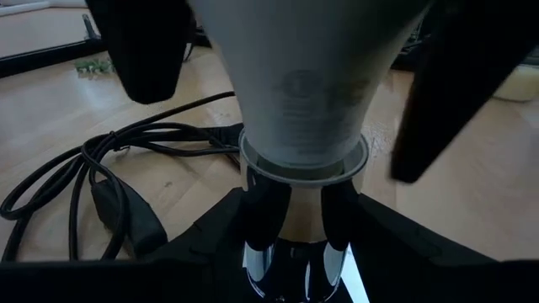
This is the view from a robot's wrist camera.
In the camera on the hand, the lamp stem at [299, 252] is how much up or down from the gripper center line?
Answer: According to the wrist camera, the lamp stem at [299, 252] sits relative to the claw's center line at 0.7 centimetres down.
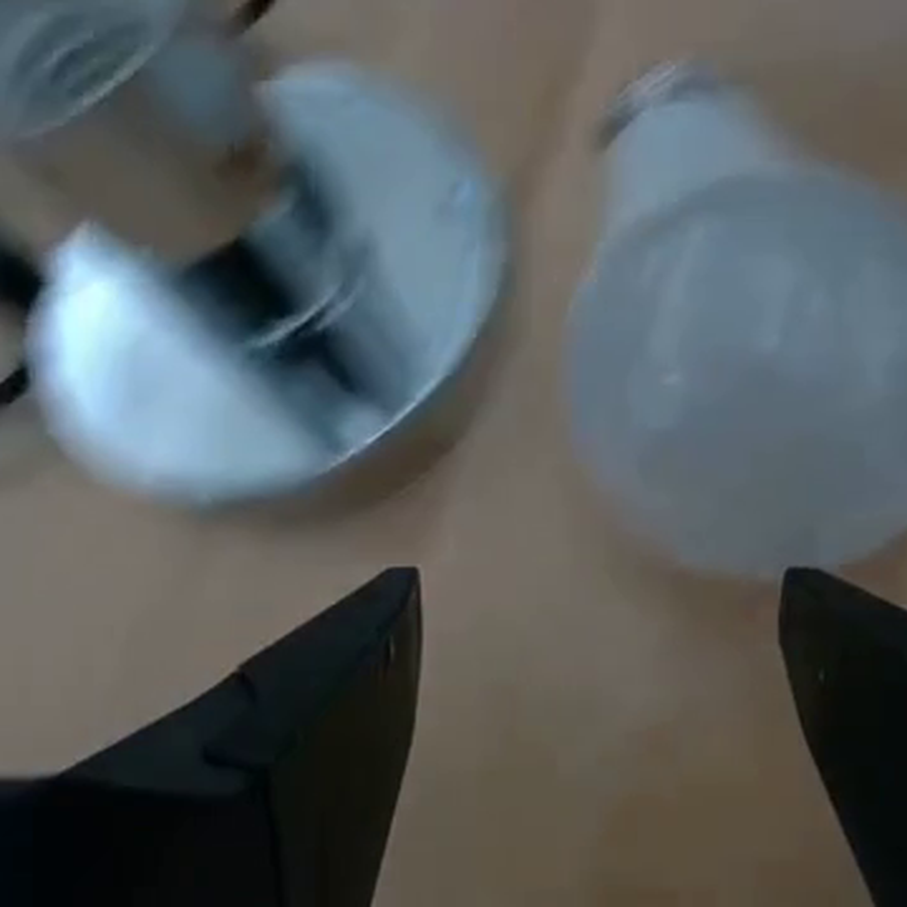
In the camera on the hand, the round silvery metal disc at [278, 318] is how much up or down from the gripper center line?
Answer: According to the wrist camera, the round silvery metal disc at [278, 318] sits relative to the claw's center line at 2.8 centimetres up.
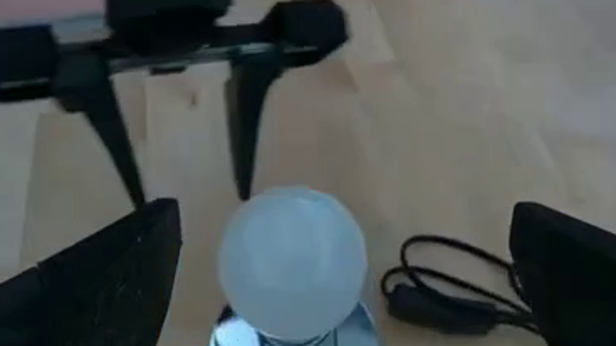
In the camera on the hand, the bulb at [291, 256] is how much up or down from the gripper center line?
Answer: According to the wrist camera, the bulb at [291, 256] sits relative to the claw's center line at 6.1 centimetres down.
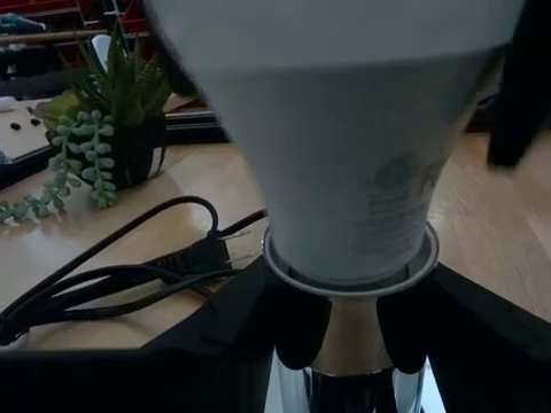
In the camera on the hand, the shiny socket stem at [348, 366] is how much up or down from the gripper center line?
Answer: According to the wrist camera, the shiny socket stem at [348, 366] sits relative to the claw's center line at 0.8 centimetres down.
